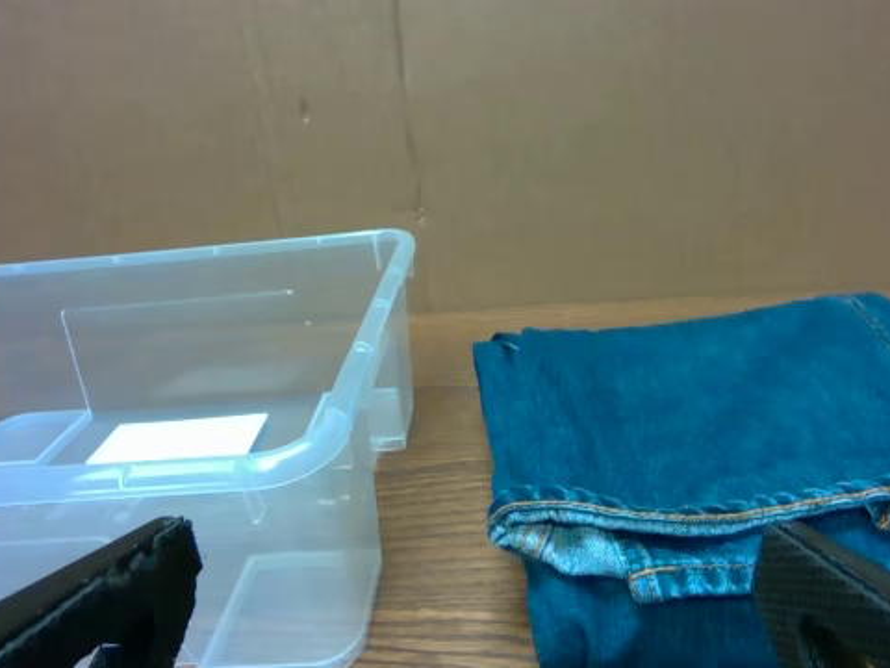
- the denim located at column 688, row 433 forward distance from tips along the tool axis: 21.1 cm
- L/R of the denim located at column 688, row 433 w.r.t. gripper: Right
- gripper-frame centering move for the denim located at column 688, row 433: 11.8 cm to the right / 12.0 cm down
